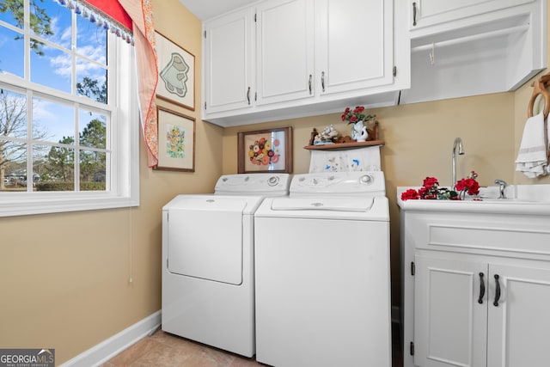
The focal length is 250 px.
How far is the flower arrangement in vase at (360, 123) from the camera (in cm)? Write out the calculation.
Opposite edges: (358, 105), (358, 141)
Actual size ≈ 28.5 cm
Apparent size = 141 - 105 = 36 px
Distance = focal length · actual size / apparent size = 250 · 28.5 / 36 = 197.9 cm
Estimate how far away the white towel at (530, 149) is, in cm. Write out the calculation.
Opposite edges: (528, 117), (534, 178)
Actual size ≈ 32.5 cm
Apparent size = √((534 - 528)² + (178 - 117)²) = 61 px
Distance = focal length · actual size / apparent size = 250 · 32.5 / 61 = 133.2 cm
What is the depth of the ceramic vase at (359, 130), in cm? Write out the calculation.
Opposite edges: (360, 120), (360, 142)
Actual size ≈ 16.9 cm
Apparent size = 142 - 120 = 22 px
Distance = focal length · actual size / apparent size = 250 · 16.9 / 22 = 192.0 cm
